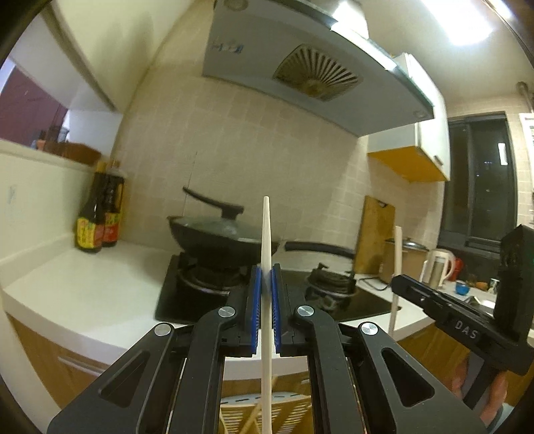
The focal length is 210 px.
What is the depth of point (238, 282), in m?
0.536
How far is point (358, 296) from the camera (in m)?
0.651
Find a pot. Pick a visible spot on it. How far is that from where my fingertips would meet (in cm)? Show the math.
Where the fingertips would meet: pixel (266, 275), depth ≈ 13.1 cm
Pot: pixel (225, 241), depth ≈ 42.1 cm
Forward = object depth − fingertip depth = 42.1 − 13.1 = 29.0 cm
Right of the fingertips ≈ -8.6 cm
Down from the fingertips ≈ 0.8 cm
Distance = √(forward² + right² + down²) = √(29.0² + (-8.6)² + 0.8²) = 30.3 cm
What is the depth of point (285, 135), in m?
0.878
